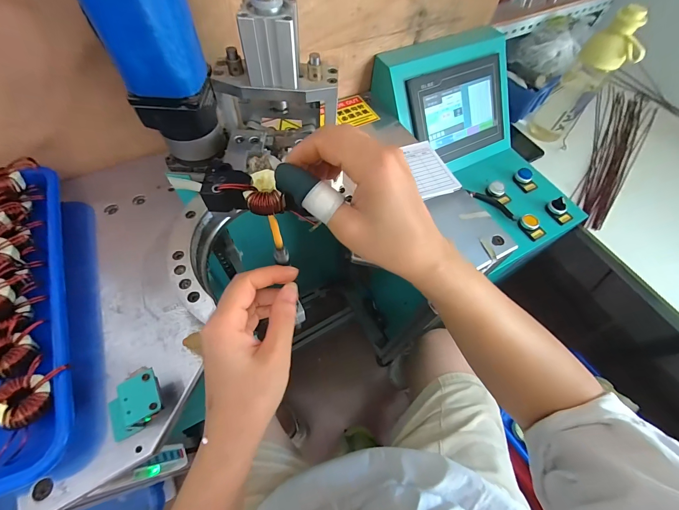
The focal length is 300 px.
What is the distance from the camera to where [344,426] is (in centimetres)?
115.9

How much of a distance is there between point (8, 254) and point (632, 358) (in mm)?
1487

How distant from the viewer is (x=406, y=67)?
476 mm

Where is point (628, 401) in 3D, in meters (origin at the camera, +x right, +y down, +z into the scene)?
(0.542, 0.276, 0.563)

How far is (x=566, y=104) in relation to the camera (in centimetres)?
61.2

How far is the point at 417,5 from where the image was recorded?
0.455m

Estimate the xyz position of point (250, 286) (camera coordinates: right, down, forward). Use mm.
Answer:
(-69, 25, 231)

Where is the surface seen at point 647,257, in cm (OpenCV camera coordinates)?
(95.3, 0.8, 92.7)

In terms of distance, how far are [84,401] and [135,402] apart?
64 mm

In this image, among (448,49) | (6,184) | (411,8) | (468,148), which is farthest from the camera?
(468,148)

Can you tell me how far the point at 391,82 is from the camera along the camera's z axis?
1.550ft

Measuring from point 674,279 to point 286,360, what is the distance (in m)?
1.228

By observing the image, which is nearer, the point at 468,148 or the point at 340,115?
the point at 340,115

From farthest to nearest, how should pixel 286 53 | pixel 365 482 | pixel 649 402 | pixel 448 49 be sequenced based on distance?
pixel 649 402 → pixel 448 49 → pixel 365 482 → pixel 286 53

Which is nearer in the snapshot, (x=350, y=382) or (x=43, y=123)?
(x=43, y=123)

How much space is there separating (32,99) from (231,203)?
276mm

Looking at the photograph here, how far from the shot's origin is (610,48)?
51.6 centimetres

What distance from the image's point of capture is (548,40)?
2.119 ft

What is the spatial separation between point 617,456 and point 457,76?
0.545 meters

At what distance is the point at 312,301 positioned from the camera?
1.162 meters

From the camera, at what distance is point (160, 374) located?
11.31 inches

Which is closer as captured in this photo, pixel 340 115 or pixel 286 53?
pixel 286 53

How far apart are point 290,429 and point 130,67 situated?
0.931m
